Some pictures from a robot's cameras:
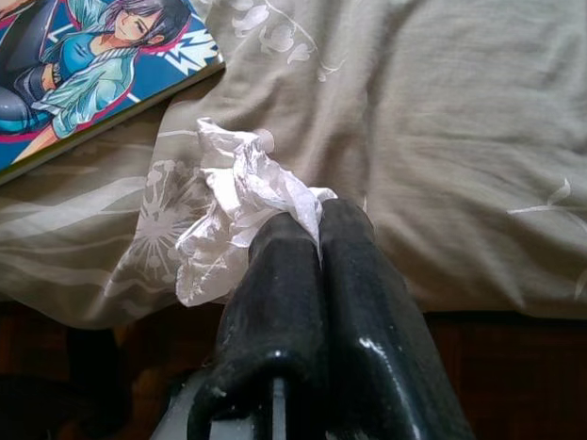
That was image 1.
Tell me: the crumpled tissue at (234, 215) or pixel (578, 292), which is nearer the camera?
The crumpled tissue at (234, 215)
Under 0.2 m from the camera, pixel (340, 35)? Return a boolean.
False
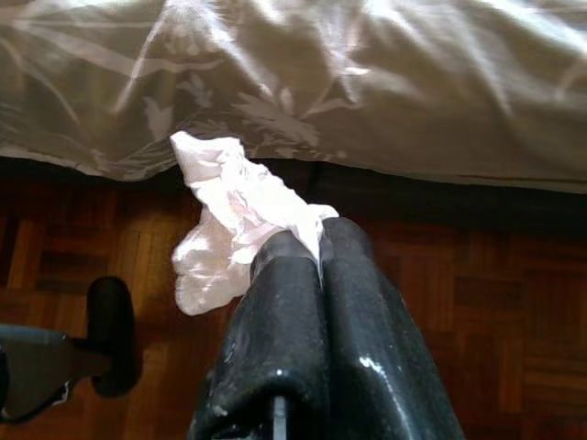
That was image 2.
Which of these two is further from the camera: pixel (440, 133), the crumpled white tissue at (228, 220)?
Pixel (440, 133)
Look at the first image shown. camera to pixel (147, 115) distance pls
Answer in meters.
0.260 m
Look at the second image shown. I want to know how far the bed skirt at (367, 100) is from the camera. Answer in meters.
0.310 m
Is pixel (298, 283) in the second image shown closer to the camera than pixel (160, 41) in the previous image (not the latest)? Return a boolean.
True
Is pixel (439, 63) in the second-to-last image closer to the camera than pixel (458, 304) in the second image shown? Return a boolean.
True
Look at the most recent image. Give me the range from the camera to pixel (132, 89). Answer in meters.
0.307 m
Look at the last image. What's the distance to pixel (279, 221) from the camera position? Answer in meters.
0.095 m
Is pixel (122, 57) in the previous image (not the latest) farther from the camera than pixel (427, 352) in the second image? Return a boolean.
True
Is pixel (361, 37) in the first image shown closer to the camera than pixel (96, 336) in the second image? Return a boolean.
True
